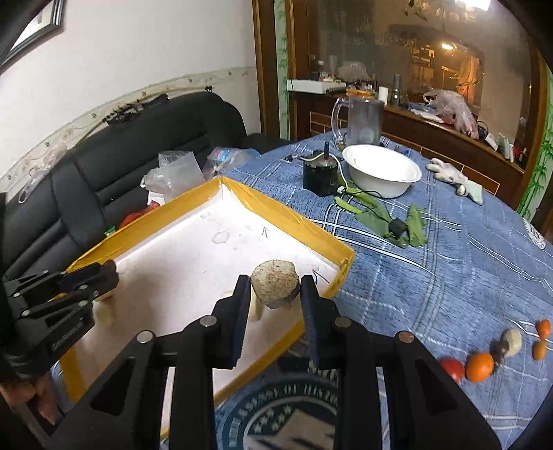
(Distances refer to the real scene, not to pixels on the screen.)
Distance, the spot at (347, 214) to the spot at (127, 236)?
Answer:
30.5 centimeters.
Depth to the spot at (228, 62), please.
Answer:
107.6 centimeters.
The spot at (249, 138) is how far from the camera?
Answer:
117.2 centimeters.
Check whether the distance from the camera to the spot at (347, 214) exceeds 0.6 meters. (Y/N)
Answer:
N.
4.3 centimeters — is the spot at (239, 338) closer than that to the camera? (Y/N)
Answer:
N.
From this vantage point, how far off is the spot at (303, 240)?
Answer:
25.5 centimeters.
